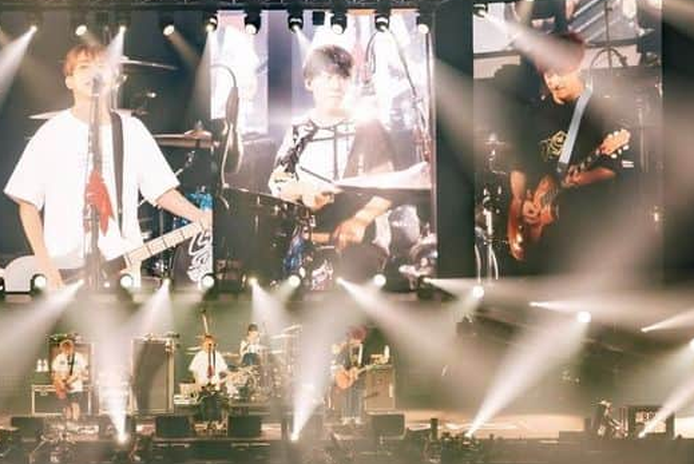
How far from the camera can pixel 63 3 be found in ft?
67.4

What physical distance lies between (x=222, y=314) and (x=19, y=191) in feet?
12.3

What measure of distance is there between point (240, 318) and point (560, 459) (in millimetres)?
7377

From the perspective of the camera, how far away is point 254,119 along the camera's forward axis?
70.8ft

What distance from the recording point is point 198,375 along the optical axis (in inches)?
825

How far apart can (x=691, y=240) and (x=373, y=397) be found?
17.1 ft

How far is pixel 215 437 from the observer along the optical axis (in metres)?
17.8

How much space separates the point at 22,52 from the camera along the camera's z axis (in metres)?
21.2

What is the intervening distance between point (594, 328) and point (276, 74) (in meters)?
6.14

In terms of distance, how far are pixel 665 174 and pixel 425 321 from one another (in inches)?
167

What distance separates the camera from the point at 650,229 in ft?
69.7

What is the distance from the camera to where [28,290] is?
2096 centimetres

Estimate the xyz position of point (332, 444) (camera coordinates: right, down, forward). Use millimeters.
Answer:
(-177, 2485, 16661)

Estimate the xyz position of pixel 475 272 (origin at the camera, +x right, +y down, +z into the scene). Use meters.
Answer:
(2.00, 0.63, 22.53)

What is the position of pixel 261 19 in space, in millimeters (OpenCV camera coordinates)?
(-1311, -3263, 21661)

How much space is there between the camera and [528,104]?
21778 mm

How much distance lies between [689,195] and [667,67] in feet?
6.25

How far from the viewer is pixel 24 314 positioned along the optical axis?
70.5 ft
